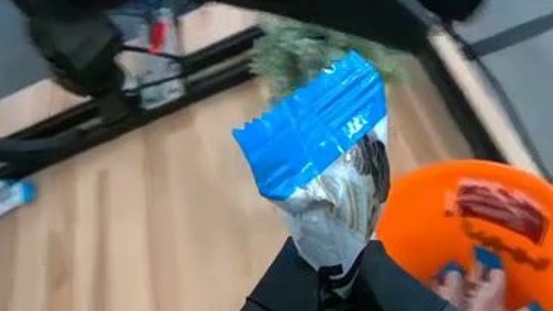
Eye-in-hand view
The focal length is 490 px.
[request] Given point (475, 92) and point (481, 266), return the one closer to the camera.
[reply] point (481, 266)
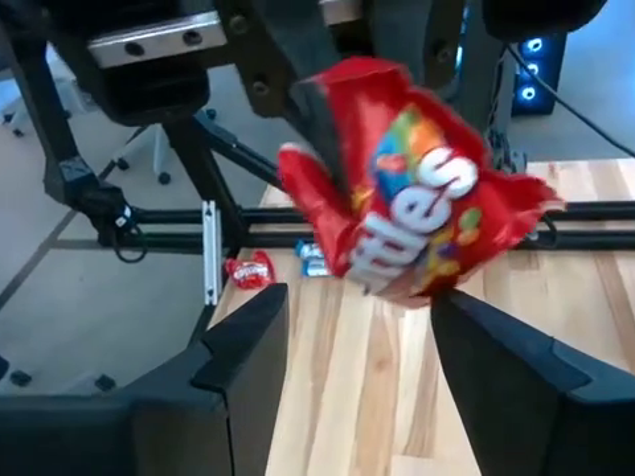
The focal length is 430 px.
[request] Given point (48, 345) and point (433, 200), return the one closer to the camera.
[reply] point (433, 200)
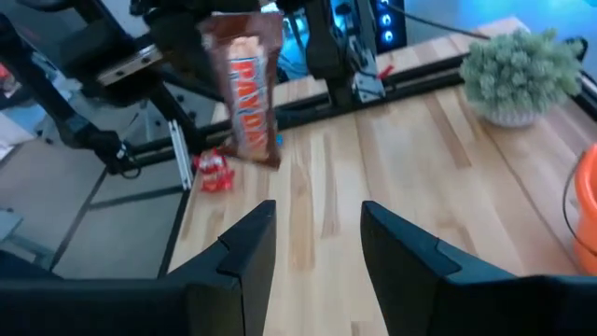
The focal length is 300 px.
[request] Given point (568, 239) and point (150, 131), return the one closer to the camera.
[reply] point (568, 239)
